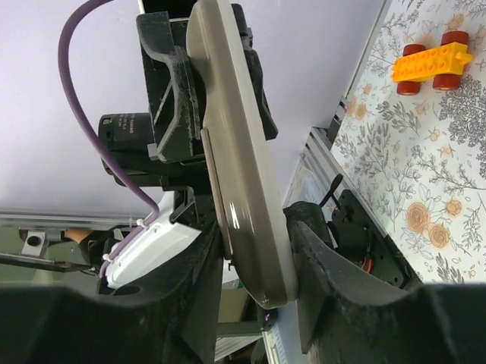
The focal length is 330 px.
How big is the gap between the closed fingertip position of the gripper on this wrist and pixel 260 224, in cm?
3.0

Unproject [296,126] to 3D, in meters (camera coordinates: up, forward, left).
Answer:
(0.123, 0.723, -0.119)

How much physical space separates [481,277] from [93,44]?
2.122 ft

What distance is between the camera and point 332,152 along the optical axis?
2.073 ft

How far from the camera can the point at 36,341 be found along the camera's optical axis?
0.105 feet

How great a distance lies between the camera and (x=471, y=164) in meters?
0.341

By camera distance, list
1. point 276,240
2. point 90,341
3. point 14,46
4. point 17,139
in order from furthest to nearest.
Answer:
point 17,139 → point 14,46 → point 276,240 → point 90,341

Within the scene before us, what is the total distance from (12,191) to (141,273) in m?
0.465

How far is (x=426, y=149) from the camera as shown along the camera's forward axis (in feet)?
1.324

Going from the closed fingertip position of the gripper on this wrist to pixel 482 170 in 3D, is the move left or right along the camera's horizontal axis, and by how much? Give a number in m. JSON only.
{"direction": "right", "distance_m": 0.244}

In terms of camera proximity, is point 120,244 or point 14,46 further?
point 14,46

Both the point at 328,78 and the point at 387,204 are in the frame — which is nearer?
the point at 387,204

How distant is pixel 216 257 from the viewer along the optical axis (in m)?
0.120

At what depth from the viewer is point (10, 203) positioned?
73.2 centimetres

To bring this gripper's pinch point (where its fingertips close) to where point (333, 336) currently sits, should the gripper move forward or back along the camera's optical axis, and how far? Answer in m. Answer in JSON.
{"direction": "back", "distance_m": 0.083}

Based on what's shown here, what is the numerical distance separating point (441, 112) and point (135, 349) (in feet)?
1.437

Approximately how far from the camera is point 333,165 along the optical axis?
0.626 m

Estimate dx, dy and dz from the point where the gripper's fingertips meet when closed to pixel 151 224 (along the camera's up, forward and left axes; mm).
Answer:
(-31, 247, 116)

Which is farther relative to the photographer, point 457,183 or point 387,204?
point 387,204

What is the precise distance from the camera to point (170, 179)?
0.324m

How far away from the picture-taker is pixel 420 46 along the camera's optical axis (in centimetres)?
40.7

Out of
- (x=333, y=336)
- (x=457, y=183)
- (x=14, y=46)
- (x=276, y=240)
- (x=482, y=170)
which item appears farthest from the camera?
(x=14, y=46)

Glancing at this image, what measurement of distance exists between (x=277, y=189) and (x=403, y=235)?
0.377 meters

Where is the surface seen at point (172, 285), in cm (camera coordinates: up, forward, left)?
(-2.4, 7.6, 1.6)

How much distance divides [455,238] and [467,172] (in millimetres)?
76

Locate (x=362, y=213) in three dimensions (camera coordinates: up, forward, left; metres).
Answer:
(-0.050, 0.513, -0.191)

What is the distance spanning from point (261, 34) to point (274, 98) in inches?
5.10
